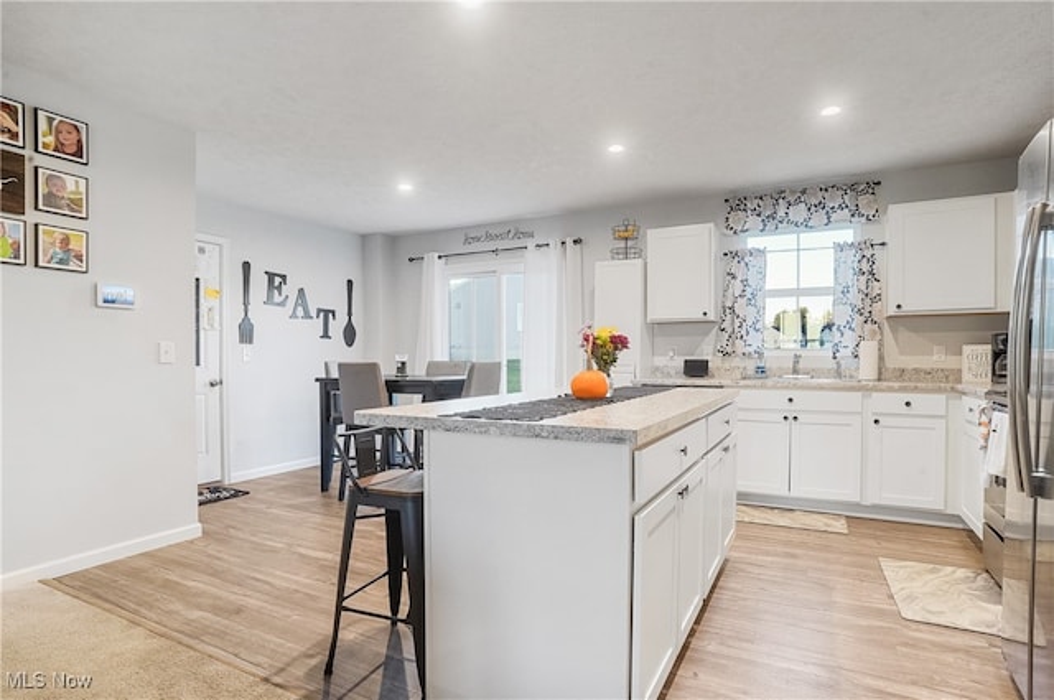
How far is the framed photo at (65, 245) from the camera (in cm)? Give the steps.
Edge pixels: (35, 248), (88, 248)
Real size ≈ 26.9 cm
Size in pixels = 88 - 35 = 53 px
Focal length ≈ 580 px
Depth = focal length × real size / size in pixels = 580 × 26.9 / 53 = 294.4 cm
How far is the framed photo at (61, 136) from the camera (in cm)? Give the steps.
Edge pixels: (35, 107), (87, 164)
Real size ≈ 38.9 cm
Size in pixels = √((87 - 35)² + (164 - 107)²) = 77 px
Depth = focal length × real size / size in pixels = 580 × 38.9 / 77 = 293.0 cm
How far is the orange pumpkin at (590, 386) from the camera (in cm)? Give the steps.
Edge pixels: (569, 386), (610, 386)
Real size ≈ 16.9 cm
Size in pixels = 610 - 569 = 41 px
Depth = focal length × real size / size in pixels = 580 × 16.9 / 41 = 239.1 cm
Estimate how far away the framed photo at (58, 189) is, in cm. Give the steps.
Edge pixels: (35, 192), (88, 192)
Real size ≈ 27.1 cm
Size in pixels = 88 - 35 = 53 px
Depth = focal length × real size / size in pixels = 580 × 27.1 / 53 = 296.6 cm
